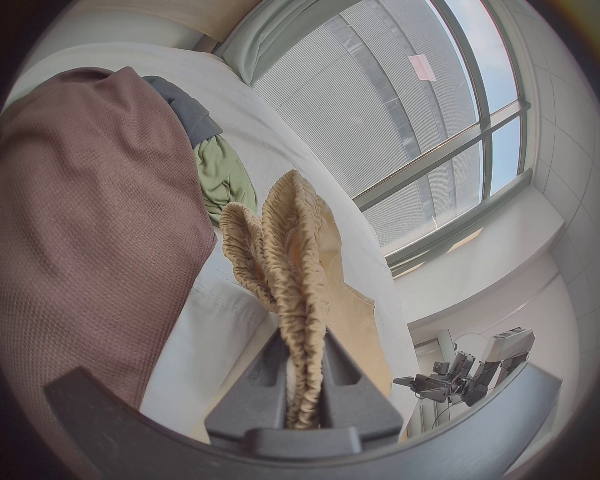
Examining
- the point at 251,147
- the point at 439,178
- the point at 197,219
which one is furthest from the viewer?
the point at 439,178

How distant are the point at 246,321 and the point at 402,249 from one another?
207.9 centimetres

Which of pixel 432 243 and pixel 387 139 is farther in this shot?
pixel 432 243

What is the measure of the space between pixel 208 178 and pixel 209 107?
24.7 centimetres

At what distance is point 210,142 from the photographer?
167 mm

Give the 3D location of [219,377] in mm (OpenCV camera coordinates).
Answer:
(-67, 115, 101)

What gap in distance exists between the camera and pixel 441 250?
1.645 metres

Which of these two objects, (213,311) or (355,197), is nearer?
(213,311)

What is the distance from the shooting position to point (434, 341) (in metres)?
1.549

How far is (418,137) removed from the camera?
3.334ft

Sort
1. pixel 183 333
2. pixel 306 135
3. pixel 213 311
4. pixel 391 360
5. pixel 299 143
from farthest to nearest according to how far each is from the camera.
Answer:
pixel 306 135, pixel 299 143, pixel 391 360, pixel 213 311, pixel 183 333

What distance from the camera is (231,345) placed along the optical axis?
12.3 cm

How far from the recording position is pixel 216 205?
0.174 meters

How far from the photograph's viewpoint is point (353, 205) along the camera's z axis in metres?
1.192

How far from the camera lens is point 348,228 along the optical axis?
67.4 cm

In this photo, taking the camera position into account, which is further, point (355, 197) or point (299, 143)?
point (355, 197)

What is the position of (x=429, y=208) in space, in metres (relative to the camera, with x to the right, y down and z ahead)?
(1.415, -0.352, 1.455)

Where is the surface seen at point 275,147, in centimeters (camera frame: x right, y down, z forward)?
(-7.3, -27.9, 44.0)

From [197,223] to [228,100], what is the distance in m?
0.445

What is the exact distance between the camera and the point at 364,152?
1.143m

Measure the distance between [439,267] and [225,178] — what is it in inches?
92.37

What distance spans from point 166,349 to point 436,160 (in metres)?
1.746

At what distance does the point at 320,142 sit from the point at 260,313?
122.4cm
